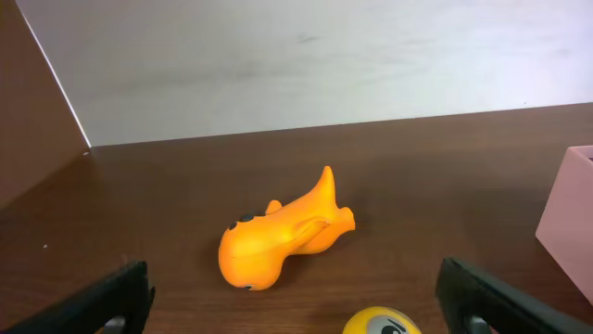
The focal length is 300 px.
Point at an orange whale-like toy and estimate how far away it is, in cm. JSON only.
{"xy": [299, 227], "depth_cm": 28.2}
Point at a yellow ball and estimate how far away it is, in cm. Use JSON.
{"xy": [377, 320], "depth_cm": 19.4}
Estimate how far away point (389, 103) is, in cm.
59.3
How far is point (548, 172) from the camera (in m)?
0.395
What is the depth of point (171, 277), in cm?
32.4
